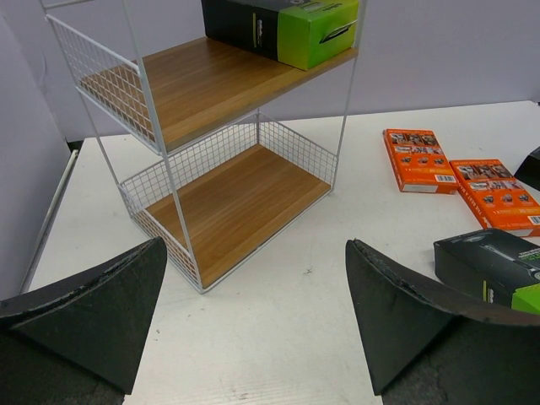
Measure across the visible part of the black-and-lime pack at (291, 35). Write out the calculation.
Real span ≈ 20.1 cm
Edges: (207, 35), (354, 35)
Apparent span = 354 - 207 = 147 px
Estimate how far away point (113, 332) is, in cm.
9.9
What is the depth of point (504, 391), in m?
0.055
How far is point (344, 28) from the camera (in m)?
0.391
